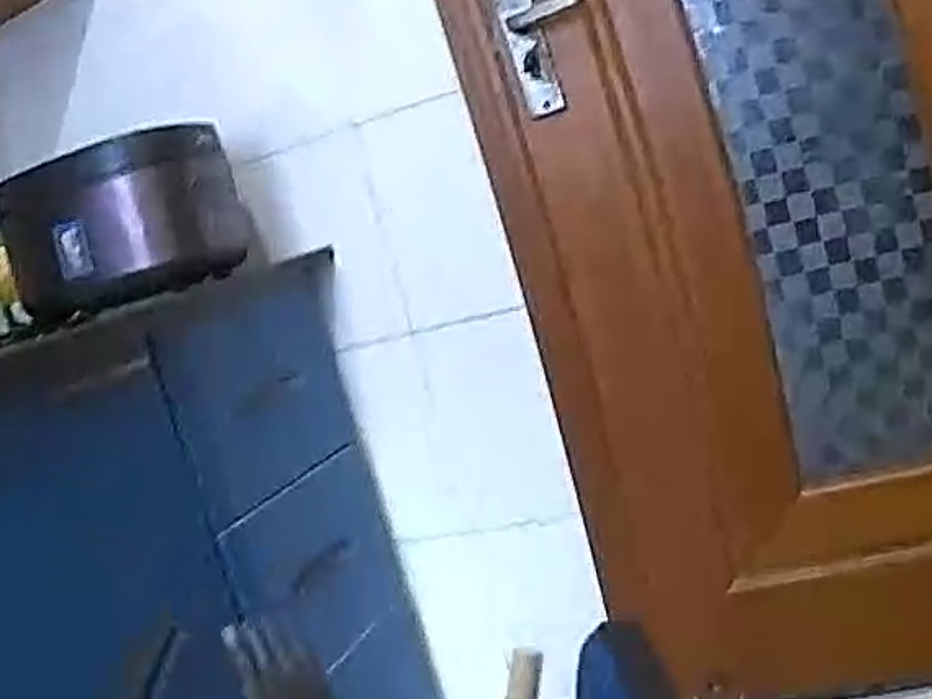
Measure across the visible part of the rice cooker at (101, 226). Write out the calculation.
Real span ~ 31.2 cm
Edges: (6, 256), (236, 184)
Apparent span = sqrt((236 - 6)**2 + (256 - 184)**2) = 241 px
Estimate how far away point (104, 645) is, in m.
0.918
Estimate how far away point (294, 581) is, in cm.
123.3
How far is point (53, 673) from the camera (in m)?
0.851
